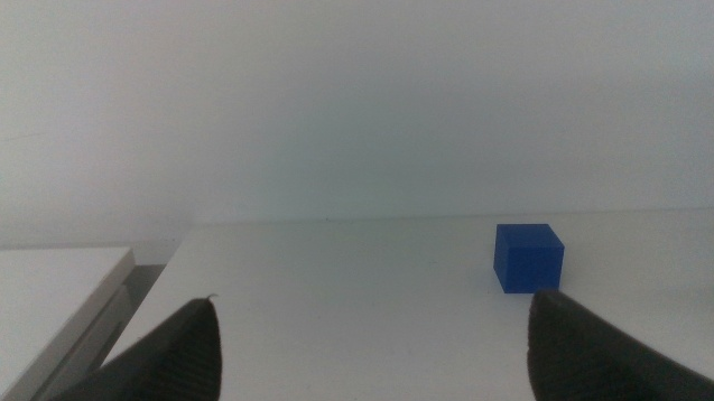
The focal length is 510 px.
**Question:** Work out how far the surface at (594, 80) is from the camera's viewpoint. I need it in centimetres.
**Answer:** 58.5

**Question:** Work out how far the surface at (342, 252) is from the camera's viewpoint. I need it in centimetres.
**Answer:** 57.3

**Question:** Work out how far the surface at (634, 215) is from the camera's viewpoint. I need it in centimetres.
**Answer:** 64.0

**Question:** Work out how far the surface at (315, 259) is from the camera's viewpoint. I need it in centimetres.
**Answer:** 56.1

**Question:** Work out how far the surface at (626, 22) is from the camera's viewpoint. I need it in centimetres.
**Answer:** 56.1

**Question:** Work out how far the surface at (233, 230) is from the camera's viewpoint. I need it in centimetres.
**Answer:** 63.6

